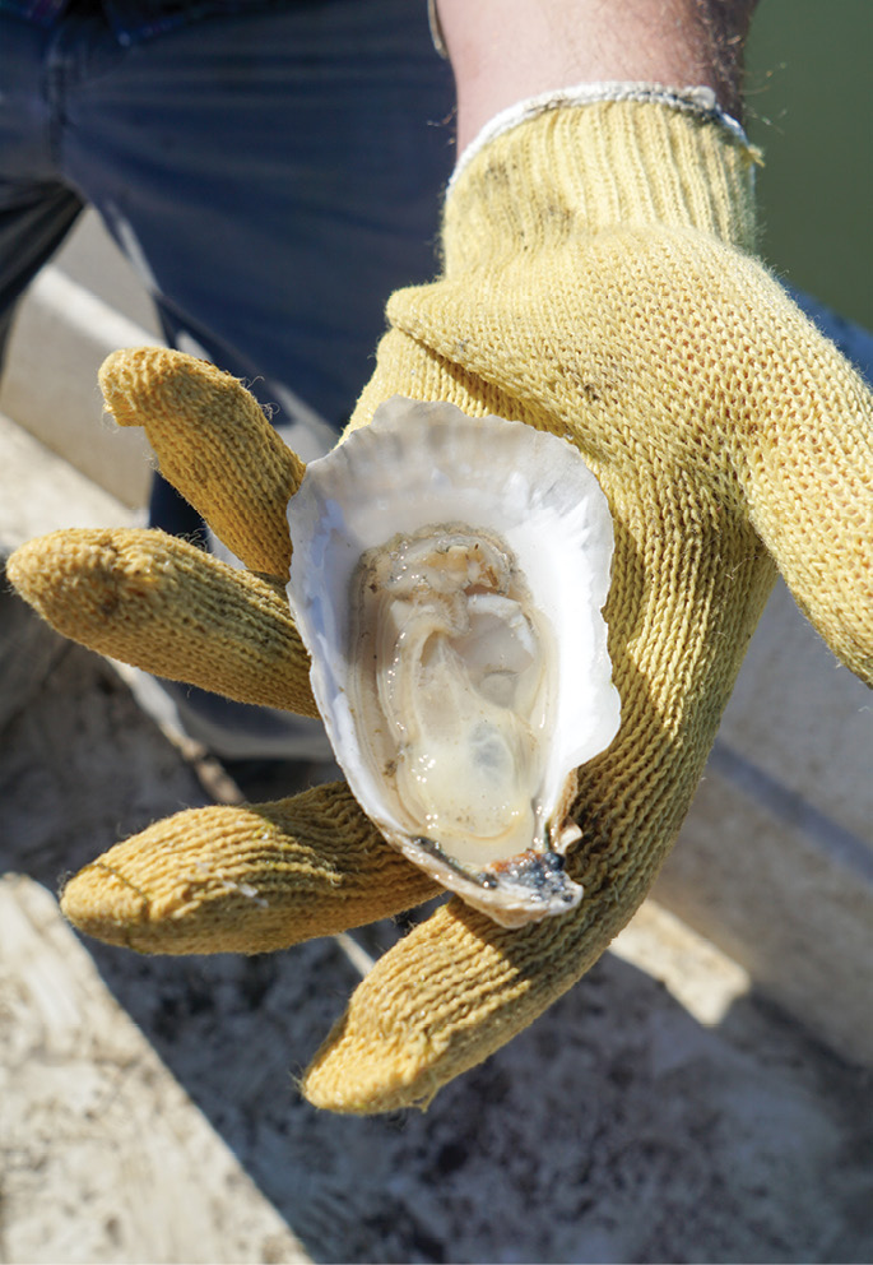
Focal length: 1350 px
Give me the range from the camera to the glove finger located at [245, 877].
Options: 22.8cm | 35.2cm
22.8cm
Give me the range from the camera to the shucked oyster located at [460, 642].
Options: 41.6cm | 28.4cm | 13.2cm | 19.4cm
28.4cm
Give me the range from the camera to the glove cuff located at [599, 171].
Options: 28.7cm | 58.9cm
28.7cm
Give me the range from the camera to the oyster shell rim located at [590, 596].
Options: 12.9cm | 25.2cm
25.2cm
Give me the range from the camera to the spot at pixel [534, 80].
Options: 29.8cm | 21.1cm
29.8cm
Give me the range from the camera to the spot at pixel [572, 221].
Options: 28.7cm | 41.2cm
28.7cm
